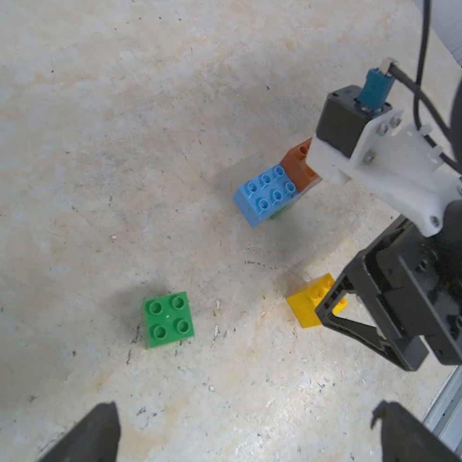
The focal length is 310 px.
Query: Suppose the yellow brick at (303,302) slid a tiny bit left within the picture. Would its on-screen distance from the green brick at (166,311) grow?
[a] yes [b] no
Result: [b]
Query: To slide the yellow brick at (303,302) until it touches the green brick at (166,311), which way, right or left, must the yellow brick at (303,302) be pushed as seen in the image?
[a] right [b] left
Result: [b]
